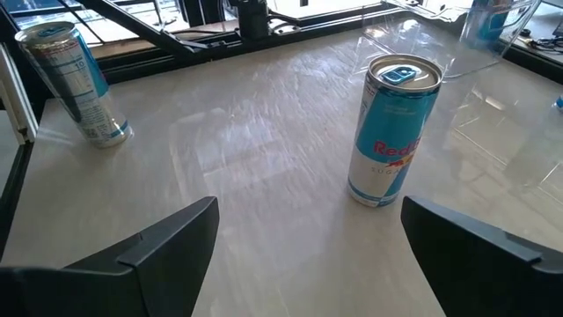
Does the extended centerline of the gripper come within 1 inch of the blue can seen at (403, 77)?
no

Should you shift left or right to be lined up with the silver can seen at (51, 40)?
left

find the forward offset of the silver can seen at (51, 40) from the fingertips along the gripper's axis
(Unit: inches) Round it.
about 8 inches

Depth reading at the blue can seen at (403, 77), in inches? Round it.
about 8 inches

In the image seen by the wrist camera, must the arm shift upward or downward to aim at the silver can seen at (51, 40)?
up

